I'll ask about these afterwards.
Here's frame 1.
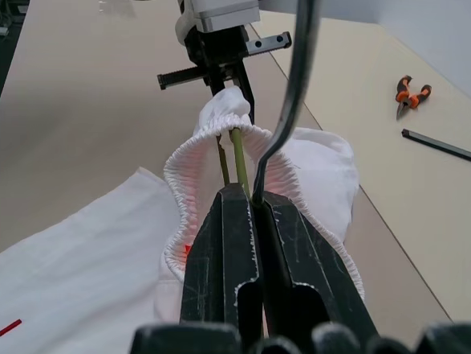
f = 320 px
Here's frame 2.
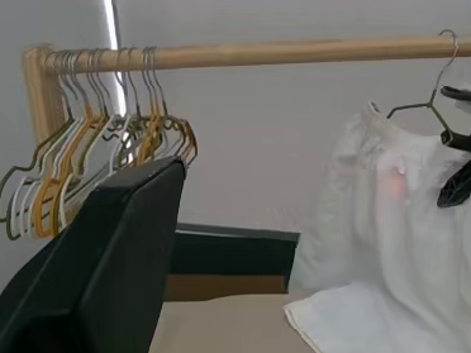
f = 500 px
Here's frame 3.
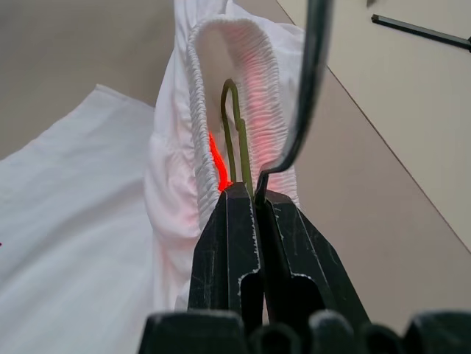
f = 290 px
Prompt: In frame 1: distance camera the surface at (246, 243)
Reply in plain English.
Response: Roughly 6.5cm.

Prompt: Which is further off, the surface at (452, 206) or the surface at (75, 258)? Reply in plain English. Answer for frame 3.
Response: The surface at (452, 206) is the more distant one.

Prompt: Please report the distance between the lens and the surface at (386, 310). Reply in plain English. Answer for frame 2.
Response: Looks like 59.5cm.

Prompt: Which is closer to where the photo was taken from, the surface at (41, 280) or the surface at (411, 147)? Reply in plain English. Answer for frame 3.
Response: I'd say the surface at (41, 280).

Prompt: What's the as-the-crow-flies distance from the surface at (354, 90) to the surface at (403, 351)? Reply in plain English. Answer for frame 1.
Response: About 53.6cm, straight-line.

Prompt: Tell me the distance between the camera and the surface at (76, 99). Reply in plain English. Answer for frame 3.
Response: It's roughly 26.3cm from the lens.

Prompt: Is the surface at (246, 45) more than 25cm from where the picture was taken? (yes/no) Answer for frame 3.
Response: no

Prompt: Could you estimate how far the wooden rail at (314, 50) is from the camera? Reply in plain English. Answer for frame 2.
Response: I'd say 61.2cm.

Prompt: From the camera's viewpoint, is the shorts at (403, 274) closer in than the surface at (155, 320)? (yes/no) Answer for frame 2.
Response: no

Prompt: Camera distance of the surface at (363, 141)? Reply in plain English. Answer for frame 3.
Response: Its depth is about 29.4cm.

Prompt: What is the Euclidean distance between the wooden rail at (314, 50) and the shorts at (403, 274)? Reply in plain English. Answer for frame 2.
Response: I get 29.5cm.

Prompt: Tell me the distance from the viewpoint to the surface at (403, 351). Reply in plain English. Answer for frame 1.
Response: 5.1cm or so.

